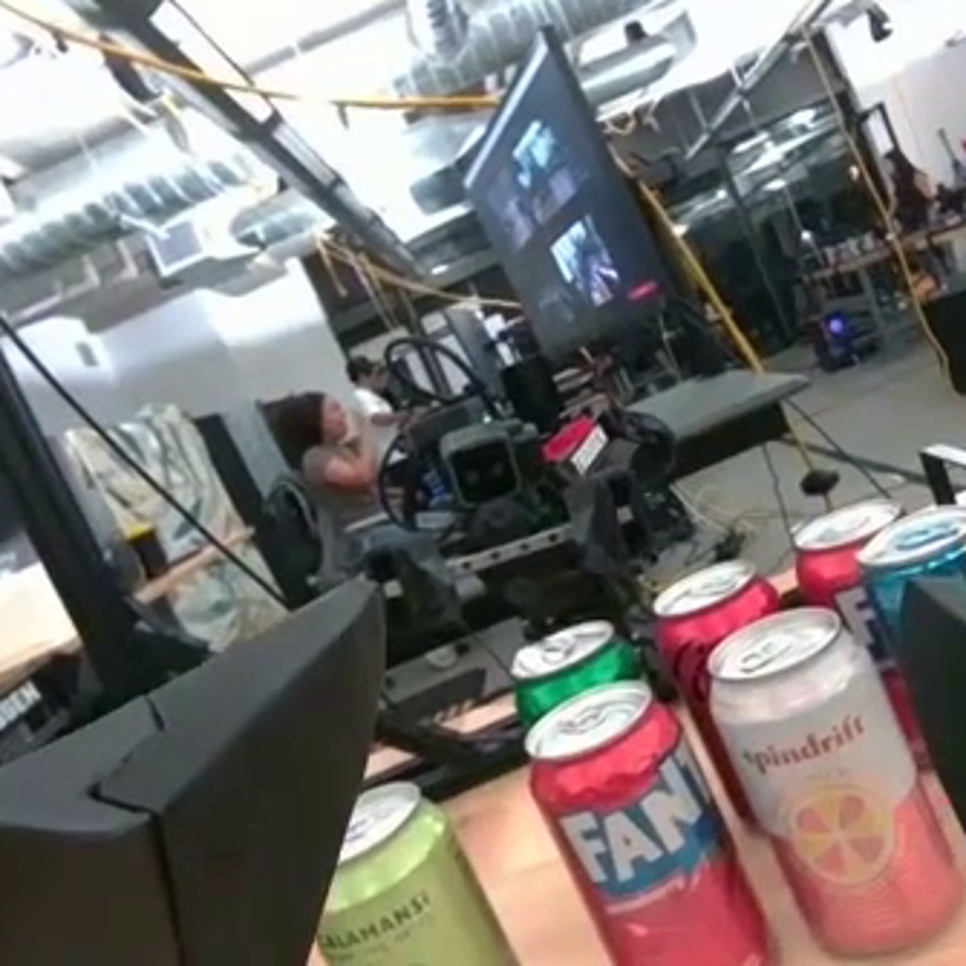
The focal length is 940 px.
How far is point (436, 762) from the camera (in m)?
0.78
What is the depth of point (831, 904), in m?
0.35
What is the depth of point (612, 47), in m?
4.95
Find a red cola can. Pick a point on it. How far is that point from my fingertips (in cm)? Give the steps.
Where the fingertips would meet: at (653, 610), depth ≈ 10.9 cm
Red cola can: at (624, 803), depth ≈ 34.3 cm
Forward = object depth - fingertip depth = 34.3 - 10.9 = 23.4 cm
Right of the fingertips ≈ 1.2 cm
Down from the fingertips ≈ 11.1 cm
Total distance = √(forward² + right² + down²) = √(23.4² + 1.2² + 11.1²) = 25.9 cm
